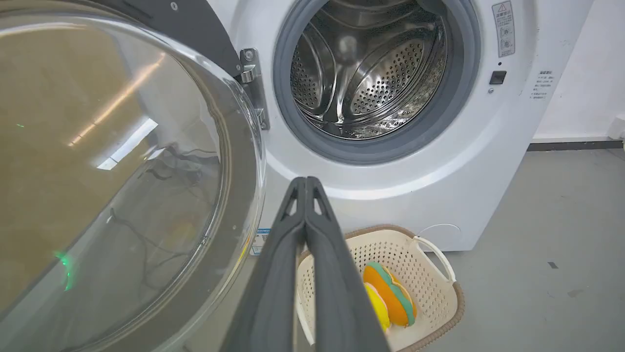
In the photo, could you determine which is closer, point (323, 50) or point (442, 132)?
point (442, 132)

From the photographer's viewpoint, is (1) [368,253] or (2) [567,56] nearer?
(2) [567,56]

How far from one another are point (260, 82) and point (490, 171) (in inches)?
18.86

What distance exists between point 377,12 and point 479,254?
0.70 m

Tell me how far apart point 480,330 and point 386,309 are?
222 mm

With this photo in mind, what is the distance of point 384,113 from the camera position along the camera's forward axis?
2.369 feet

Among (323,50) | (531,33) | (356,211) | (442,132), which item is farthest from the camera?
(323,50)

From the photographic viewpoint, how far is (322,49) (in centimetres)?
70.2

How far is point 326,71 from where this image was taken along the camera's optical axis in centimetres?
74.0

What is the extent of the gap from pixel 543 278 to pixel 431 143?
0.50 meters

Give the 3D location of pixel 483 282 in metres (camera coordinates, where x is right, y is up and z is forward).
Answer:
(0.441, -0.284, 0.581)

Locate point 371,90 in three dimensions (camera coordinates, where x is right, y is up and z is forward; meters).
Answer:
(0.192, 0.242, 0.721)

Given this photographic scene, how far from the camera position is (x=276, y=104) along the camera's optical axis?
1.403 ft

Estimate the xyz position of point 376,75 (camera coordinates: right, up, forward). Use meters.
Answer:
(0.198, 0.275, 0.687)

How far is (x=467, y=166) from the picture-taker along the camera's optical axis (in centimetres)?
46.6

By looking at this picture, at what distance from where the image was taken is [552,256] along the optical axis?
0.61 m

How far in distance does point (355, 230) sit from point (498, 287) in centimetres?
38.5

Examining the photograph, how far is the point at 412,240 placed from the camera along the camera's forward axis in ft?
1.75

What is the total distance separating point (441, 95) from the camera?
1.394ft

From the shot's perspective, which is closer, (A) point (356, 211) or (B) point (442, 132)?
(B) point (442, 132)

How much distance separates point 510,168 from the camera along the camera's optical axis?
1.524ft

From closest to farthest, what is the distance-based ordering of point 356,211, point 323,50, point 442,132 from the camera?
point 442,132, point 356,211, point 323,50

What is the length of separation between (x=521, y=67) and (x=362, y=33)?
397 mm
